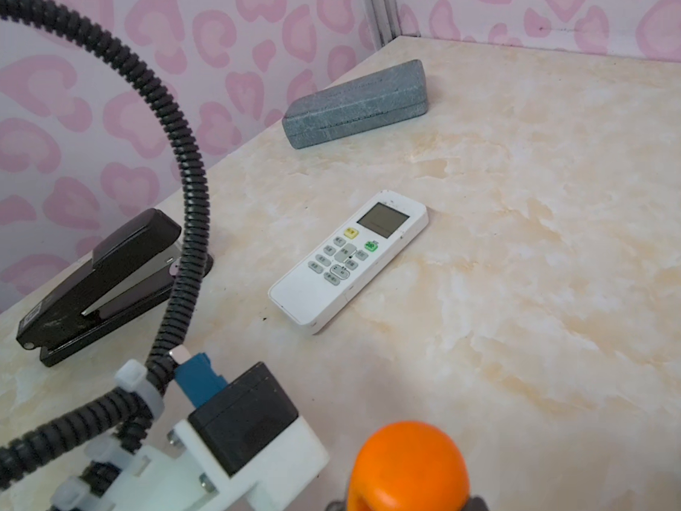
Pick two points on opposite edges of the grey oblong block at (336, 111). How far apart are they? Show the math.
Actual span ≈ 15.8 cm
Edge pixels: (283, 127), (425, 85)
Span in pixels = √((425 - 283)² + (127 - 85)²) = 148 px
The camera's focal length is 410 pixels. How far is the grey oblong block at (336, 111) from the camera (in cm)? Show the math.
Distance = focal length × actual span / span in pixels = 410 × 15.8 / 148 = 43.8 cm
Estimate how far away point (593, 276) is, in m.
0.258
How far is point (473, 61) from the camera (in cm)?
49.2
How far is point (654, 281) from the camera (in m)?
0.245
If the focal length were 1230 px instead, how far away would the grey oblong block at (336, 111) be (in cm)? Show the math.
Distance = focal length × actual span / span in pixels = 1230 × 15.8 / 148 = 131.3 cm
